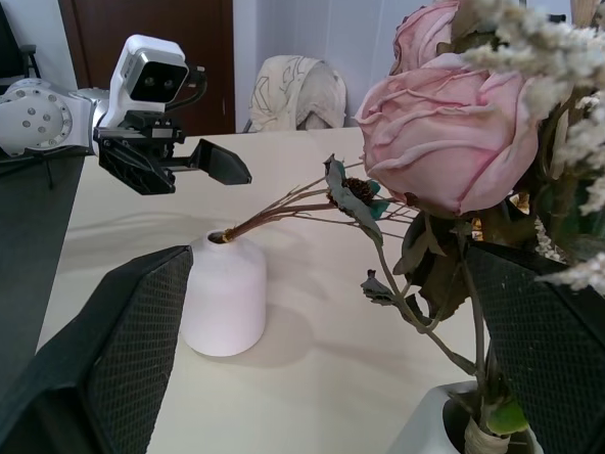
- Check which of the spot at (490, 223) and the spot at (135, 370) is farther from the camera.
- The spot at (490, 223)
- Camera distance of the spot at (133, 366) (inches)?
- 2.6 in
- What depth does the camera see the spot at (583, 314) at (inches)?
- 2.5 in
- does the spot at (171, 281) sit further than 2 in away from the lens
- Yes
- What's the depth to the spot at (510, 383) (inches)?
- 3.3 in
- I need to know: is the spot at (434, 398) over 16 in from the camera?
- No
